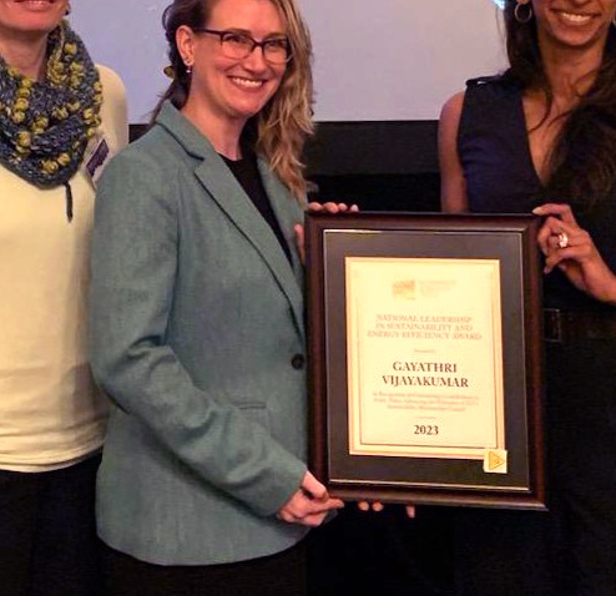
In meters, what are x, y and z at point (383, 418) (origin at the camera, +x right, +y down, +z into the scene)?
(0.11, 0.18, 1.82)

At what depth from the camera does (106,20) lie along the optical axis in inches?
115

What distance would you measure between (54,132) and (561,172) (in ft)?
2.67

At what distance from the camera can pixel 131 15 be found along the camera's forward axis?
294 cm

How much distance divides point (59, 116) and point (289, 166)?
0.39 metres

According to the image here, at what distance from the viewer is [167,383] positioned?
164 cm

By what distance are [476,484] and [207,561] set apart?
0.42m

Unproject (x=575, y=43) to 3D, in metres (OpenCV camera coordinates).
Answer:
(0.44, -0.42, 1.97)

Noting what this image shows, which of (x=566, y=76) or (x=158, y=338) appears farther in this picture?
(x=566, y=76)

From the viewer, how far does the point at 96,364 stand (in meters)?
1.67

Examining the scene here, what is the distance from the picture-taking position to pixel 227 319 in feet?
5.62

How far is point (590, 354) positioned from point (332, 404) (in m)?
0.44

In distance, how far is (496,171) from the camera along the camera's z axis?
2.03m

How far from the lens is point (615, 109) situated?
193 cm

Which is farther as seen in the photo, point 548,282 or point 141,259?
point 548,282

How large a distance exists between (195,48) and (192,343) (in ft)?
1.43

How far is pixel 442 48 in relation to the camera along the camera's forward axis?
10.5 ft

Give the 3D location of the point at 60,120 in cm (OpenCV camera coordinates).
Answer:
(-40, -28, 191)

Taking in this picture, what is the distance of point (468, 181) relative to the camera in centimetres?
212

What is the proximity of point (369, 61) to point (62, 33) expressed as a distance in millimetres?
1289
